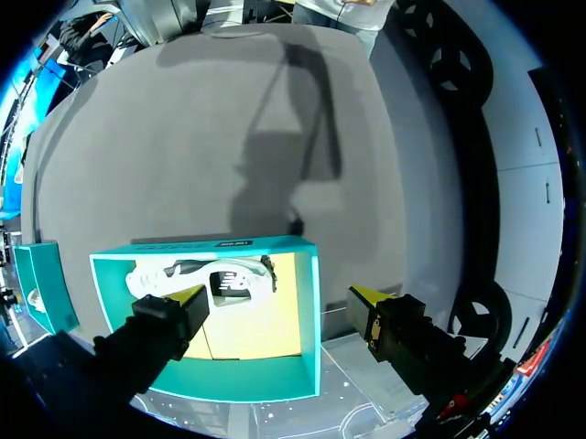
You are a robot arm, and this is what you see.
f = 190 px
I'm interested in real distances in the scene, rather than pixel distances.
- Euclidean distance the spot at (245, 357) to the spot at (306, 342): 16 centimeters
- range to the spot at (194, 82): 34 centimeters
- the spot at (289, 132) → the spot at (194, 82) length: 27 centimeters
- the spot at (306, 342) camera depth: 31 centimeters
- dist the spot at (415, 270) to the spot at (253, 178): 46 centimeters
